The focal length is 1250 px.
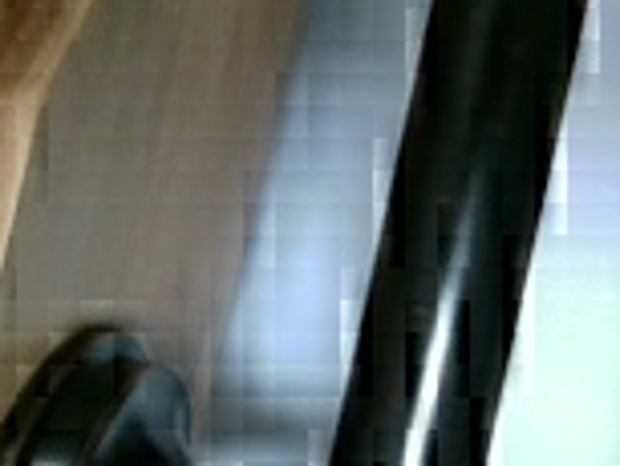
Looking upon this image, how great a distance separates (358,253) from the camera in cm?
26.0

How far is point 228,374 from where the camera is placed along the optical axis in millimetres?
259

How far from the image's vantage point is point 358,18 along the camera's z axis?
26.1 centimetres

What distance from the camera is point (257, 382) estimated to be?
259 mm

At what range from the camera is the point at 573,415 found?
252mm

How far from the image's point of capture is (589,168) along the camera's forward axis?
0.839 ft
